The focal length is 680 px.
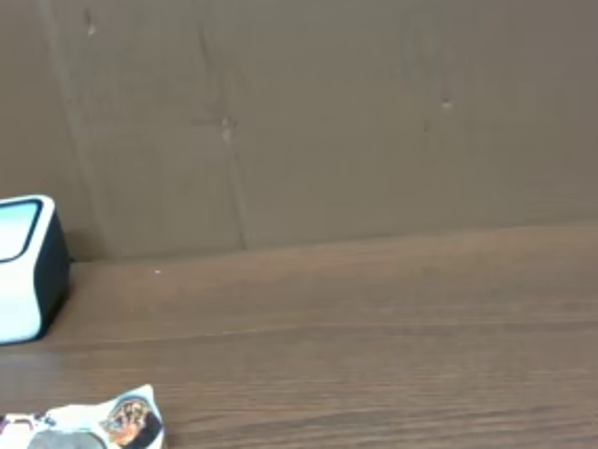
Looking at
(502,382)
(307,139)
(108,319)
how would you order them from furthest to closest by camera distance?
(307,139) → (108,319) → (502,382)

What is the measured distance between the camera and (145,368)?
0.48 meters

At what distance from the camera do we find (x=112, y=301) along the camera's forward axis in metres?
0.59

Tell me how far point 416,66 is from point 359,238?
0.524ft

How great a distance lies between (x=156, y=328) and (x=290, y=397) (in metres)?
0.16

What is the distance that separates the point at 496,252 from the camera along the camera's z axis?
56.8 centimetres

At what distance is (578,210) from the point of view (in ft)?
1.99

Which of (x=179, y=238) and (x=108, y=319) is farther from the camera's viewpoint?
(x=179, y=238)

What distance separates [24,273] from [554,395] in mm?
395

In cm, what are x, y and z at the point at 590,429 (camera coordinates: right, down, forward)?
(15.3, 10.9, 36.3)

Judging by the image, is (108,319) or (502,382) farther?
(108,319)

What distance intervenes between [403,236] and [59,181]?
339mm

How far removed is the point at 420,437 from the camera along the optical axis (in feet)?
1.23

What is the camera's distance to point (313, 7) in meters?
0.57

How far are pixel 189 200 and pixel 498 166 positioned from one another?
0.28m

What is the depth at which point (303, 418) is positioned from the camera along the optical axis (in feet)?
1.32

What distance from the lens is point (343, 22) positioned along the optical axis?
57.1 cm

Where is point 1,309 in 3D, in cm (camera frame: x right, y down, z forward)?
(-24.1, 6.9, 53.1)

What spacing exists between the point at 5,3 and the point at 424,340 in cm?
46.3

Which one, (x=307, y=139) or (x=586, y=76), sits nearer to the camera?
(x=586, y=76)

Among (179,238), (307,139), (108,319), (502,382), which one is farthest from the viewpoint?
(179,238)

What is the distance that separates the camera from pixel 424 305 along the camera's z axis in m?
0.51

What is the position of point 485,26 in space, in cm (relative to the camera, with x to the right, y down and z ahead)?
(14.5, -15.5, 55.8)
